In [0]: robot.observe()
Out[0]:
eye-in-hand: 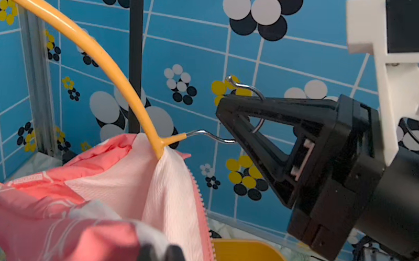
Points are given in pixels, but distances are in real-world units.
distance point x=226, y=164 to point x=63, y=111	41.0 cm.
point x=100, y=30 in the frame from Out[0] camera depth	67.9 cm.
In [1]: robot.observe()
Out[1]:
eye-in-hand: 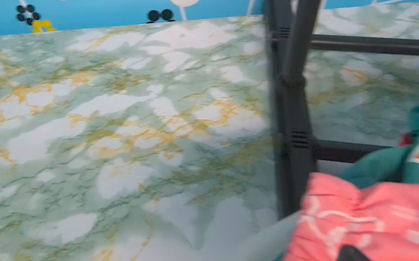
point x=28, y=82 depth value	45.3 cm.
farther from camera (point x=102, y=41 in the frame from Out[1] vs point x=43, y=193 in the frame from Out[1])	Point x=102, y=41 in the frame from Out[1].
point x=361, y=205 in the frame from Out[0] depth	21.4 cm.
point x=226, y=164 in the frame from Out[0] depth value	75.3 cm.
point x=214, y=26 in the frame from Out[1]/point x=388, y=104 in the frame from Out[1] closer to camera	Point x=388, y=104 in the frame from Out[1].
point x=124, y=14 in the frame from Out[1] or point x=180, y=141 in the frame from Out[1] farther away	Point x=124, y=14 in the frame from Out[1].
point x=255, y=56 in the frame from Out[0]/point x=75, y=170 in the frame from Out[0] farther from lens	Point x=255, y=56 in the frame from Out[0].
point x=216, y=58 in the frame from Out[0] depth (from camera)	63.6 cm.
